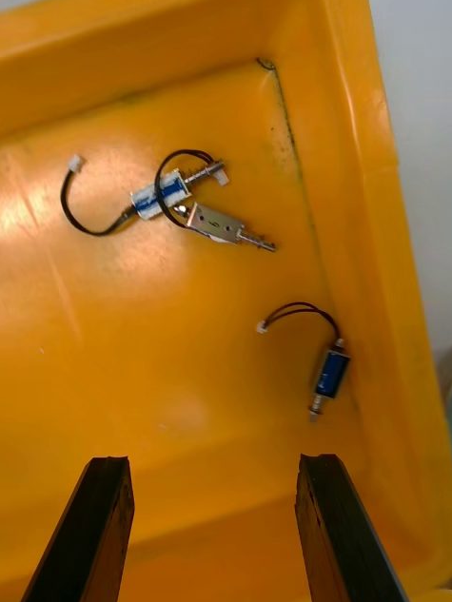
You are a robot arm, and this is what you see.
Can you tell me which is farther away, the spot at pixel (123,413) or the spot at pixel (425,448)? The spot at pixel (123,413).
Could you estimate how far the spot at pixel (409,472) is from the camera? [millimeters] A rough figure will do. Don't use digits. One hundred ninety-eight millimetres.
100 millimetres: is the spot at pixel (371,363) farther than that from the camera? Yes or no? Yes.
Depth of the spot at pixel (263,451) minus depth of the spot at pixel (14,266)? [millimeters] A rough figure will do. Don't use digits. Thirty-seven millimetres.
